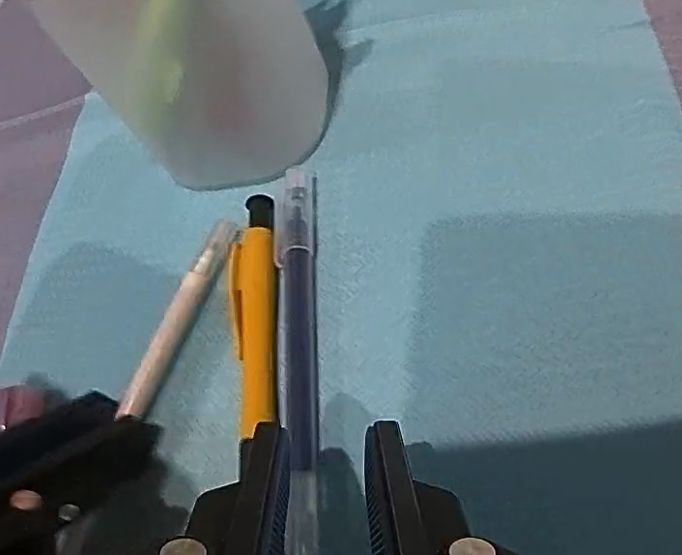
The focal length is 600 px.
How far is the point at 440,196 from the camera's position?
0.181 meters

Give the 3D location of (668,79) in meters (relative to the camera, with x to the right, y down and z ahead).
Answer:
(0.114, -0.069, 0.176)

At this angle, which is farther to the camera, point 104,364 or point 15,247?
point 15,247

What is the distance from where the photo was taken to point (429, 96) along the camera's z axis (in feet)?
0.663

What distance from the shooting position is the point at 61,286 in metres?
0.212

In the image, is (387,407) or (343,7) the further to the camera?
(343,7)

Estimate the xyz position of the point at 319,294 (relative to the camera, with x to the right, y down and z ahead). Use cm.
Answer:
(-0.6, 0.5, 17.8)

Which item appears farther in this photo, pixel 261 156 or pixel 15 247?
pixel 15 247

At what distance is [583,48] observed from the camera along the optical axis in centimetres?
19.3

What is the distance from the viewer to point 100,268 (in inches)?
8.26

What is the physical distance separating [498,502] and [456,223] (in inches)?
3.21

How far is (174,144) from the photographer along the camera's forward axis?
19.0 cm

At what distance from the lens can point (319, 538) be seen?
14.3cm

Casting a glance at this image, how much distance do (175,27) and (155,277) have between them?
89 mm

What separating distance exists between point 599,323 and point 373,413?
65 millimetres

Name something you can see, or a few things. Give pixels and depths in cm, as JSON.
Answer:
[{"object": "yellow-and-black pen", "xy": [255, 332], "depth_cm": 16.9}, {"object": "blue pen", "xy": [301, 341], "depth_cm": 16.8}]

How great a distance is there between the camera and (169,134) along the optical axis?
0.605ft

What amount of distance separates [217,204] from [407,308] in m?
0.082
